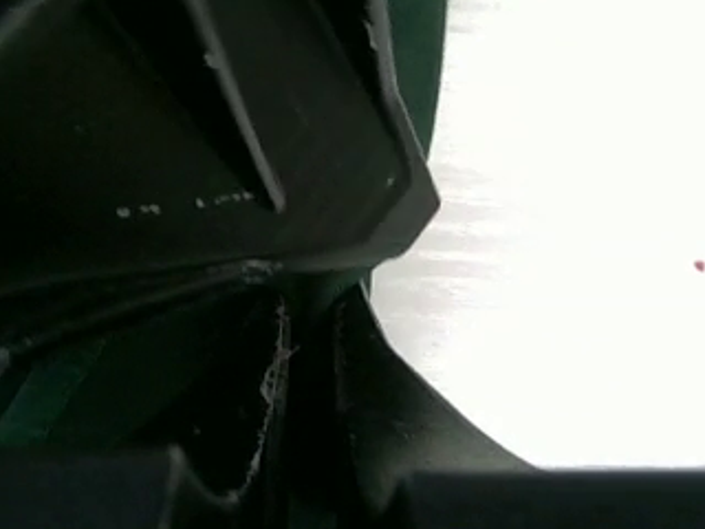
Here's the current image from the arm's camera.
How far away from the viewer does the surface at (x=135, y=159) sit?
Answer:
9.3 cm
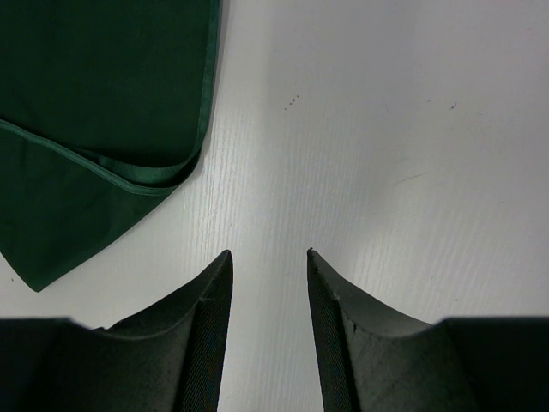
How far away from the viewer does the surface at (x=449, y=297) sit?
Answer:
24.8 cm
